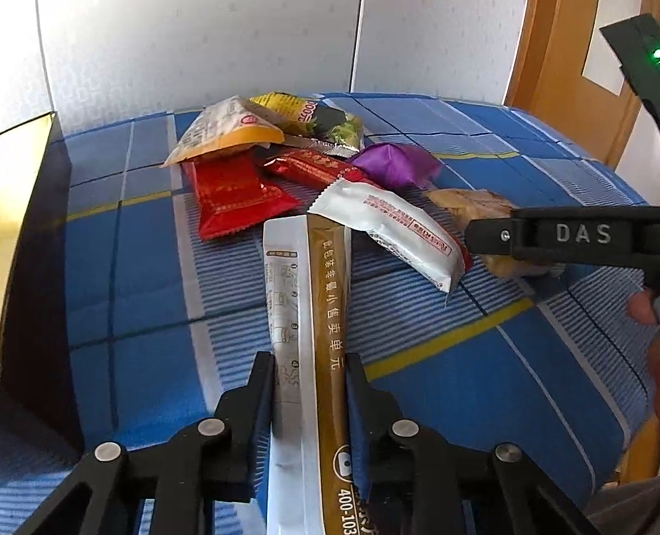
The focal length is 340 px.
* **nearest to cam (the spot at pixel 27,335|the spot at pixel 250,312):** The spot at pixel 27,335.
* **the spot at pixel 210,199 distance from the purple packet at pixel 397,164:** 120 millimeters.
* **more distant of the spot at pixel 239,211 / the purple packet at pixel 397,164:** The purple packet at pixel 397,164.
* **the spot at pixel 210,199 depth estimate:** 187 millimeters.
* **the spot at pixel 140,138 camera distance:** 265 millimeters.
